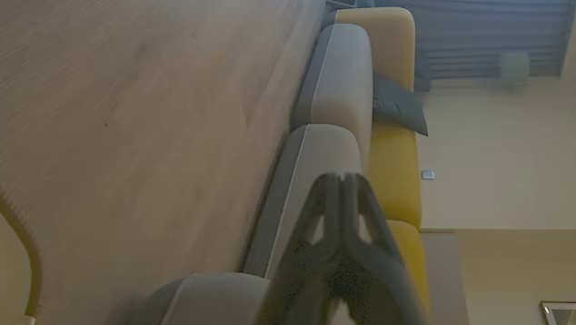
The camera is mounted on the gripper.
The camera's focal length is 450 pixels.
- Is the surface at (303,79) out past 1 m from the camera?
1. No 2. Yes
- 2.
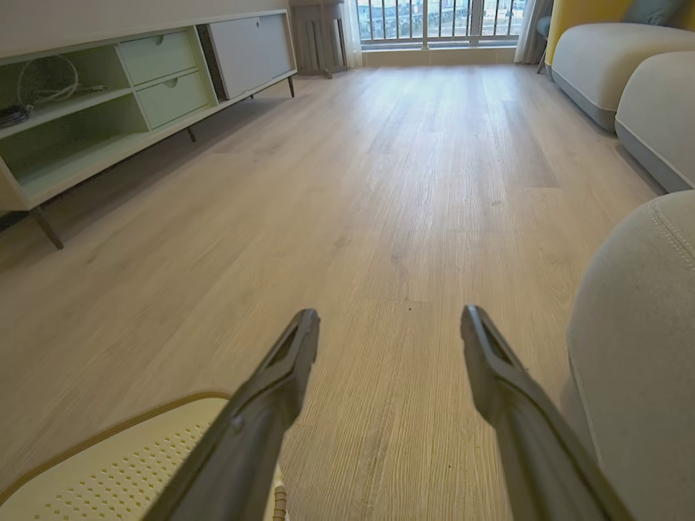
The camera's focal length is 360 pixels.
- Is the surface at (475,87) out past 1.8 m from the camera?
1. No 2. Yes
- 2.
